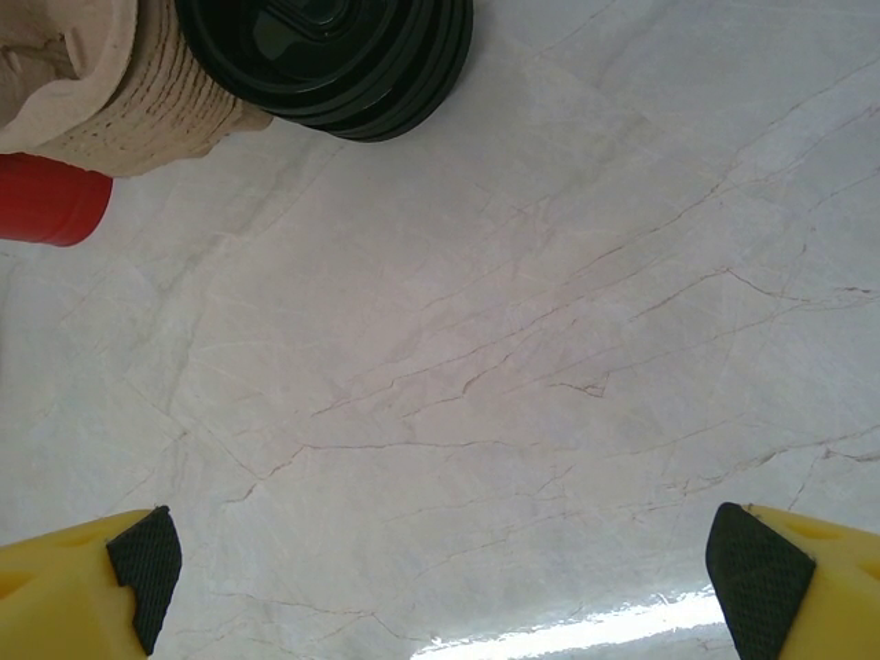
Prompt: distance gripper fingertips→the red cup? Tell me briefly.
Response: Around 31.5 cm to the red cup.

